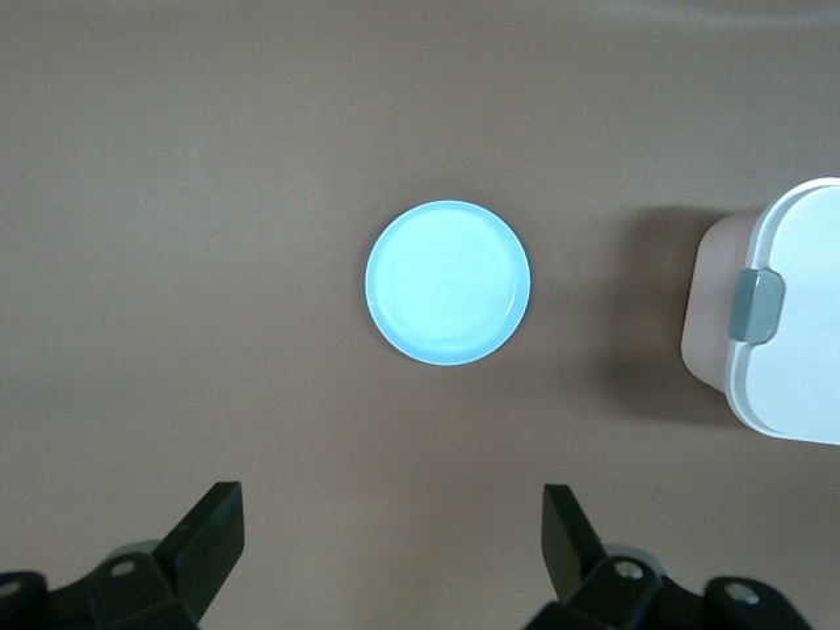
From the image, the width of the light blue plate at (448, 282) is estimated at 18.5 centimetres.
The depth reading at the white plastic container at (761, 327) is 45.1 centimetres.
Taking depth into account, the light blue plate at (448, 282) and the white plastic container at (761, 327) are 31.0 centimetres apart.
